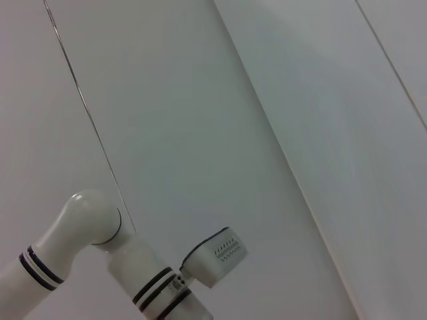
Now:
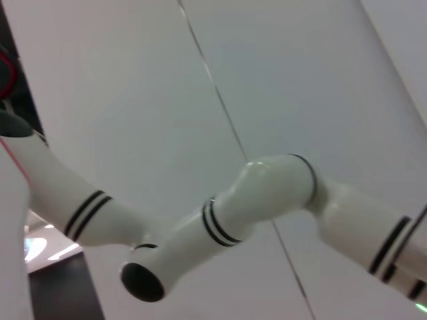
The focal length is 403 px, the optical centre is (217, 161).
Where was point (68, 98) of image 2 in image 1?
out of view
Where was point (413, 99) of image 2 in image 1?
[277, 140]
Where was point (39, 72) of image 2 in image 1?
out of view
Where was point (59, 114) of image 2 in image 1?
out of view
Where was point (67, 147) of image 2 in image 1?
out of view
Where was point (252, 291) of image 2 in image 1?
out of view
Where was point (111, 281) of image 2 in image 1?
out of view
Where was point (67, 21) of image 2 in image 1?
out of view
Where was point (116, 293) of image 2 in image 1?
out of view
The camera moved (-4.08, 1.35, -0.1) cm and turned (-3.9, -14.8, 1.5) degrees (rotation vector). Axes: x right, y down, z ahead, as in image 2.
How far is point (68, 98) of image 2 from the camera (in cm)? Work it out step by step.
In image 1: out of view, so can't triangulate
Depth: about 100.2 cm
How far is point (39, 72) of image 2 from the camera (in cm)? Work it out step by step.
In image 1: out of view, so can't triangulate
Depth: about 103.8 cm
